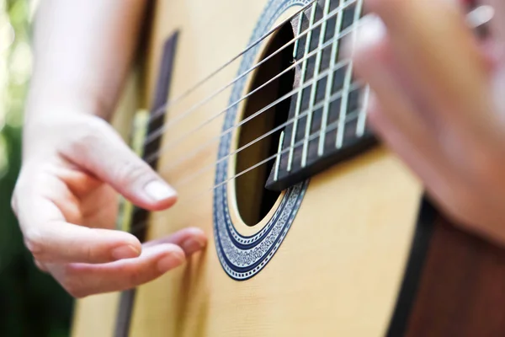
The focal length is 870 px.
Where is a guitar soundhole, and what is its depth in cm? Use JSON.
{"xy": [262, 125], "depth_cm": 35.7}
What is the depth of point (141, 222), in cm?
44.6
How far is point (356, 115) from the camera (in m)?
0.27
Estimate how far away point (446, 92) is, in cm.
23.3
